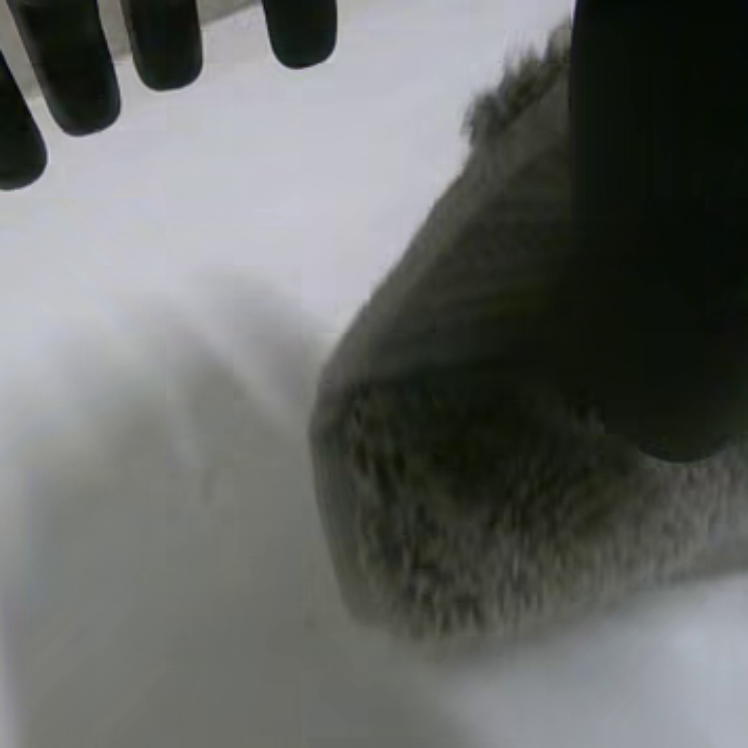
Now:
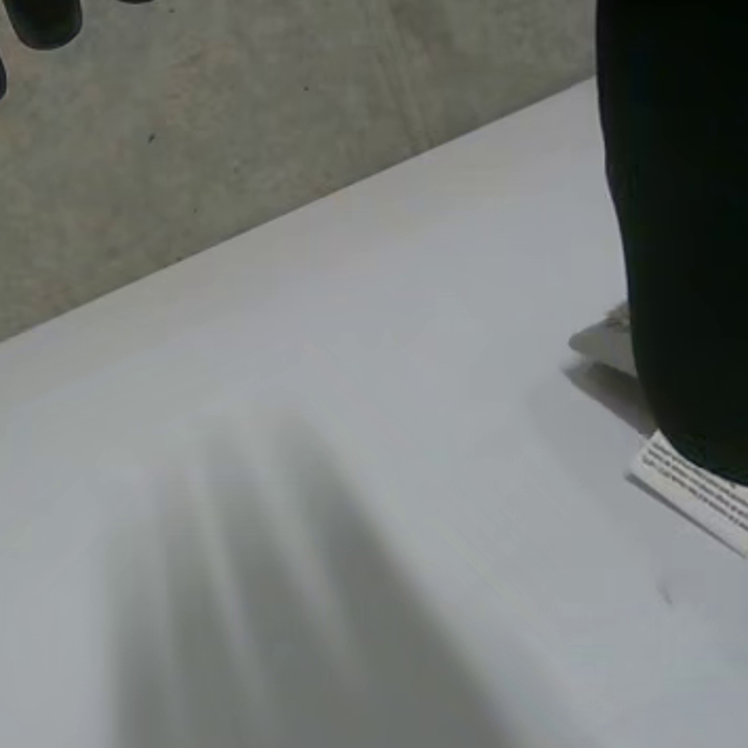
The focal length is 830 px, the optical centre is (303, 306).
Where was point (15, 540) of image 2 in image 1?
out of view
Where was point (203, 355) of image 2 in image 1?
out of view
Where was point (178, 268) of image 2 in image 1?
out of view
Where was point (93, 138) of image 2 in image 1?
out of view
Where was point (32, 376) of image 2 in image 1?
out of view
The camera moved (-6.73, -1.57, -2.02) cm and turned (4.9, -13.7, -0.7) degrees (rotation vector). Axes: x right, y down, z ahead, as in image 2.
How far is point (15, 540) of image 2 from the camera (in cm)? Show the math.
In image 1: out of view, so can't triangulate
Estimated depth: about 42.5 cm
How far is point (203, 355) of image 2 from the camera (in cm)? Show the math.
In image 1: out of view, so can't triangulate
Estimated depth: about 53.7 cm
